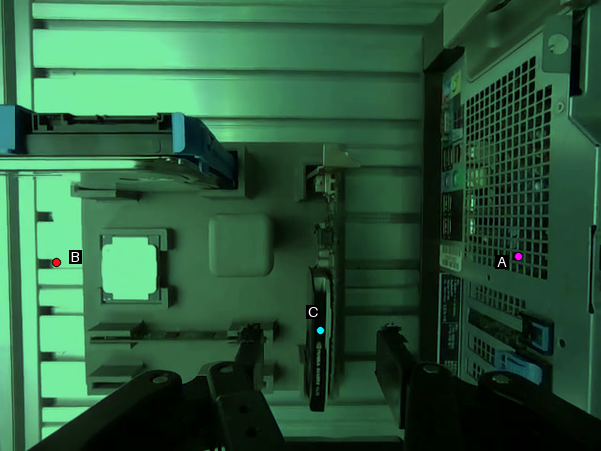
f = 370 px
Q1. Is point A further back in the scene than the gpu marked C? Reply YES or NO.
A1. NO

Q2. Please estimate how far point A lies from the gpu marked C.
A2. roughly 12.1 cm

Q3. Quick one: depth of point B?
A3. Maybe 31.4 cm.

